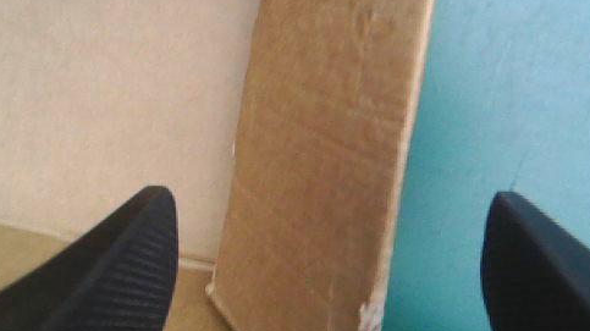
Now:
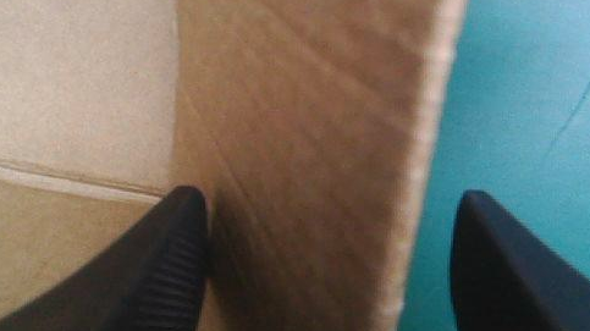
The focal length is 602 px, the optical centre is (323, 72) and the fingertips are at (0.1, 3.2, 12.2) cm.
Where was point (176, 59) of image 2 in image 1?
[233, 170]
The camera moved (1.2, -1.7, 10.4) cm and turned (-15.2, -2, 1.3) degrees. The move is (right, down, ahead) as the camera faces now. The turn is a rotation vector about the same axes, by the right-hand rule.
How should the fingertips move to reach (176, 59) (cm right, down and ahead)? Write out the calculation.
In image 1: (233, 170)
Lens distortion: small
Corrected for the turn = (233, 170) rotated by (15.2, 2, -1.3) degrees = (256, 11)
Shift in x = 256 − 176 = 80 px
Pixels from centre = 256 − 323 = -67 px
Depth = (focal length × move right − pixels from centre × move ahead) ÷ shift = (602 × 1.2 − (-67) × 10.4) ÷ 80 = (722.4 − (-696.8)) ÷ 80 = 1419.2 ÷ 80 = 17.7 cm
Right of the camera = (x − centre x) × depth ÷ focal length = (176 − 323) × 17.7 ÷ 602 = -4.3 cm
Down from the camera = (y − centre y) × depth ÷ focal length = (59 − 72) × 17.7 ÷ 602 = -0.4 cm
Offset = (right, down, depth) − fingertips = (-4.3, -0.4, 17.7) − (0.1, 3.2, 12.2) = (-4.4, -3.6, 5.5) cm
Between the fingers? no
